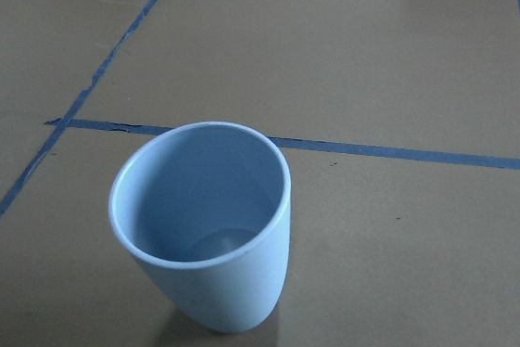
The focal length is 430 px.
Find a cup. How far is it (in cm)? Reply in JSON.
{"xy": [199, 204], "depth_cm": 23.8}
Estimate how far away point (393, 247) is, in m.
0.275
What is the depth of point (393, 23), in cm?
42.7
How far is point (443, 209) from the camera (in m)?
0.289
